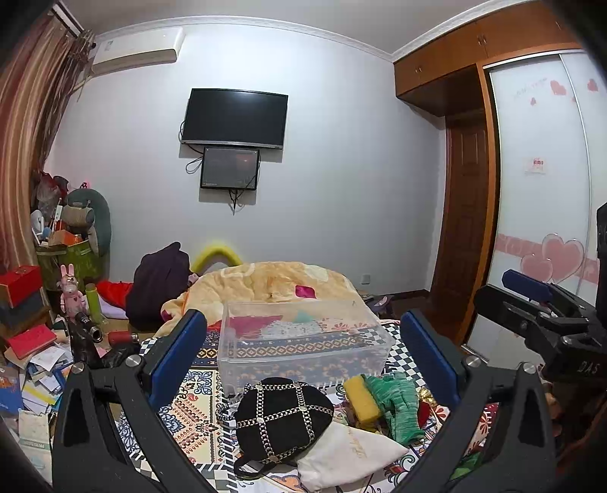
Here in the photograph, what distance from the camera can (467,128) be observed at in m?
1.72

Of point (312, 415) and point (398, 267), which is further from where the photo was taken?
point (398, 267)

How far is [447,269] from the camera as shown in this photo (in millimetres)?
2118

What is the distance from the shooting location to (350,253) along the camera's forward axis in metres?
2.01

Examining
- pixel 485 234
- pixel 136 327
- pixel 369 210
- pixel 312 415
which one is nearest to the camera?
pixel 312 415

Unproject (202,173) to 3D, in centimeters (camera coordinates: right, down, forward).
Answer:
(-69.8, -48.7, 144.2)

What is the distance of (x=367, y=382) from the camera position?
0.25m

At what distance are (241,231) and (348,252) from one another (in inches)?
36.38

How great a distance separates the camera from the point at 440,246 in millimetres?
2236

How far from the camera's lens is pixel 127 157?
1.28m

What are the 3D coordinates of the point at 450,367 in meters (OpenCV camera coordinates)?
(0.054, 0.045, 0.065)

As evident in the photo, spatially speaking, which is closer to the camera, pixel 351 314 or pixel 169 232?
pixel 351 314

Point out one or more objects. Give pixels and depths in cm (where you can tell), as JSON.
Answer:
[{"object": "clear plastic bin", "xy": [304, 338]}, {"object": "pink rabbit toy", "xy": [70, 292]}, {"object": "yellow blanket", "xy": [266, 284], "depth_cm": 93.1}, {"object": "green knit glove", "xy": [398, 406], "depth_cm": 20.8}, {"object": "wardrobe", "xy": [543, 171]}, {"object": "yellow sponge", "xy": [362, 398], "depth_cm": 22.4}]

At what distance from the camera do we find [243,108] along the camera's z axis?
4.684 ft

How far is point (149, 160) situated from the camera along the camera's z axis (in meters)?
1.35

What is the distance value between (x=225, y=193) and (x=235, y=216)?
18.4 cm

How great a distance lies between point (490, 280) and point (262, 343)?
1441 millimetres

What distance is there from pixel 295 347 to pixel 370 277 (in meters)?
1.85
